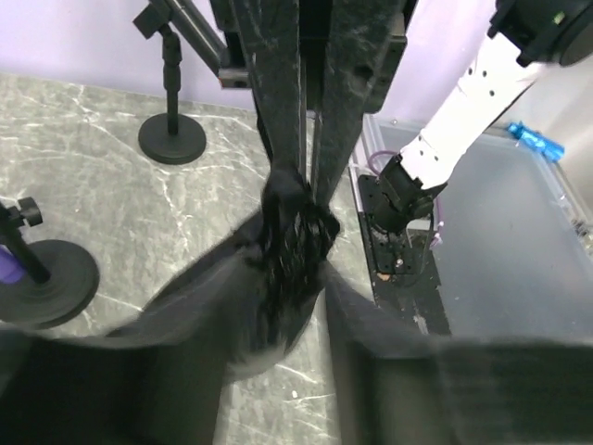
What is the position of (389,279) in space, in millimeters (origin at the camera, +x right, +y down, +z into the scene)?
(150, 87, 575)

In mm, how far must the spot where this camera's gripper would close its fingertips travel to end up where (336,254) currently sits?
437

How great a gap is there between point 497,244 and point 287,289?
657mm

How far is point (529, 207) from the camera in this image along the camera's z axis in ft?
2.519

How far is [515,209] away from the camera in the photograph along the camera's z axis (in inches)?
29.49

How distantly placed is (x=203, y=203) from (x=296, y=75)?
47.4cm

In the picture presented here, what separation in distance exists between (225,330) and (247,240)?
0.128 feet

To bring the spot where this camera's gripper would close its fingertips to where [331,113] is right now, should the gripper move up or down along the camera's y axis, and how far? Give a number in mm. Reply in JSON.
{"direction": "up", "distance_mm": 55}

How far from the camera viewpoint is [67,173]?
0.535 meters

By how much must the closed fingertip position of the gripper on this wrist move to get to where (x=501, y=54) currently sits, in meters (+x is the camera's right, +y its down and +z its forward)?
(0.214, -0.190, 0.212)

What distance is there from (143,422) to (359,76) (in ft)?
0.352

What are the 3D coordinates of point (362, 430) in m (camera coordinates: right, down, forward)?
(0.014, 0.041, 0.072)

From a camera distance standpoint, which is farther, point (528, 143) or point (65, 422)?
point (528, 143)

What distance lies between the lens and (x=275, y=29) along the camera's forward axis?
0.107m

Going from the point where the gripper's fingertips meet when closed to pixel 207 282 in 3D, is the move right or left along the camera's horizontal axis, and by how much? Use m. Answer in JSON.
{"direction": "left", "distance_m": 0.022}

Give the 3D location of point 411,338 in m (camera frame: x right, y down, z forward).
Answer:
(0.023, 0.022, 0.070)

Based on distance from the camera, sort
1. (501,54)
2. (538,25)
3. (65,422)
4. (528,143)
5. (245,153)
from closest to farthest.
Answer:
(65,422), (538,25), (501,54), (245,153), (528,143)

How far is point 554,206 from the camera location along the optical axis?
0.792 metres

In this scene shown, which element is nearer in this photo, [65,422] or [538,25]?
[65,422]

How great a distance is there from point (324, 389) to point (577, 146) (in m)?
0.937

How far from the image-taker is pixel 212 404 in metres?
0.107

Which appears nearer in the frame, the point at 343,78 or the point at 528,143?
the point at 343,78

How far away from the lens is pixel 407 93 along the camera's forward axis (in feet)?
2.518

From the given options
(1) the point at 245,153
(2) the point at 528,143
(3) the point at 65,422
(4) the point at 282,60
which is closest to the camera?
(3) the point at 65,422

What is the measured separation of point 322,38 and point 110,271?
44.7 centimetres

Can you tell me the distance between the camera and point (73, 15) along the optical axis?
0.575 meters

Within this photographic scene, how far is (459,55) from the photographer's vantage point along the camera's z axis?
0.702 metres
